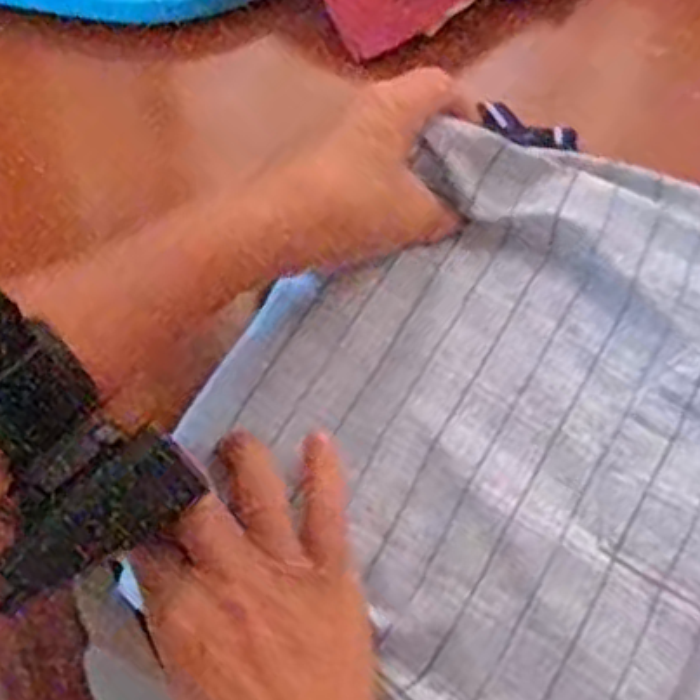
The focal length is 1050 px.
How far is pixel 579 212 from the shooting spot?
44.1cm

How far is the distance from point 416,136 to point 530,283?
3.02 inches

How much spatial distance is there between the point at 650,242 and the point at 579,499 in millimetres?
111

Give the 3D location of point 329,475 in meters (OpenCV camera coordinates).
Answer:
(-0.009, 0.045, 0.386)

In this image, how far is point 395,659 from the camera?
38.9 cm

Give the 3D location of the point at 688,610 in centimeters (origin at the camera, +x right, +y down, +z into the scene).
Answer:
(11.5, 8.9, 38.8)

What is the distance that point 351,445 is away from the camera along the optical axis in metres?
0.412

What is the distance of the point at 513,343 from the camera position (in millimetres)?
430

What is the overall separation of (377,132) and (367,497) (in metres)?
0.141

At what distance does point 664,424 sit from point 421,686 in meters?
0.134

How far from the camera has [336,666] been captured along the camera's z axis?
0.364 meters

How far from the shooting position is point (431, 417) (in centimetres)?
41.3

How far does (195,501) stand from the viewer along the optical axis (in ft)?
1.220

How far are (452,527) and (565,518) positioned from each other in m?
0.040

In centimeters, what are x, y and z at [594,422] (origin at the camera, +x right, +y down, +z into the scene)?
(9.1, 2.7, 41.7)

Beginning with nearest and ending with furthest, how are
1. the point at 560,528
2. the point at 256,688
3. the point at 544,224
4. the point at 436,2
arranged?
1. the point at 256,688
2. the point at 560,528
3. the point at 544,224
4. the point at 436,2

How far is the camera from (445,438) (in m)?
0.410

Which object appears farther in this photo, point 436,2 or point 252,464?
point 436,2

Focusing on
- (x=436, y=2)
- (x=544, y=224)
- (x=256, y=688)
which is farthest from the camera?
(x=436, y=2)

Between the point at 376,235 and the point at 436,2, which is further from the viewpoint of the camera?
the point at 436,2

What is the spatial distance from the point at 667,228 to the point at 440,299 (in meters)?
0.096

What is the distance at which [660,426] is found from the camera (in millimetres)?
417
